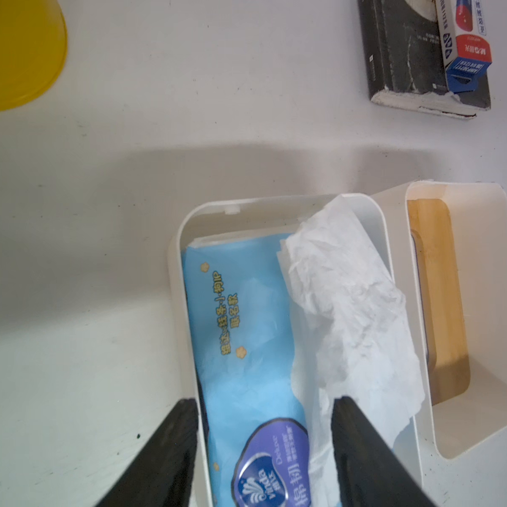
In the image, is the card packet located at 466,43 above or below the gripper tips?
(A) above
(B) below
A
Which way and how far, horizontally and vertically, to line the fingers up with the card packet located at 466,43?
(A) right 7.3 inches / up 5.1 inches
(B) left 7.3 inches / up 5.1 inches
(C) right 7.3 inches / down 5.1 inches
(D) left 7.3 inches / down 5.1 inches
A
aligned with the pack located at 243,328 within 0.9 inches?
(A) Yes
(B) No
A
